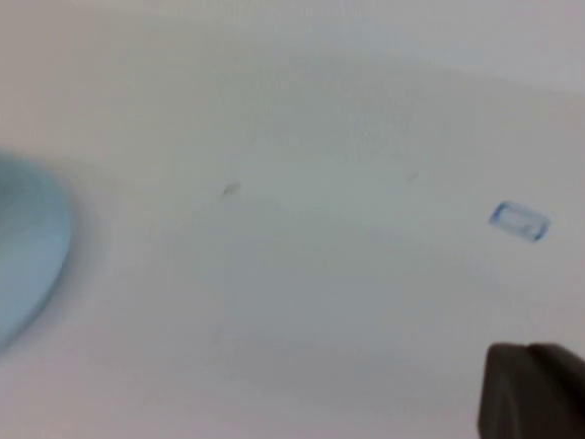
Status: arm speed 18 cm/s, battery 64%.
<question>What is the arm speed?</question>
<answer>The arm speed is 18 cm/s.</answer>
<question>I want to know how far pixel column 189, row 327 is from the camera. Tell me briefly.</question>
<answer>Depth: 15.4 inches.</answer>
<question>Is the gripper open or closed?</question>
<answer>Can't tell from this view</answer>
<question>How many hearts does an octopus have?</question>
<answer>An octopus has three hearts.</answer>
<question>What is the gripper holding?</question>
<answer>Nothing that can be seen</answer>
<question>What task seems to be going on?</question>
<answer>Unclear, perhaps tabletop pick-and-place</answer>
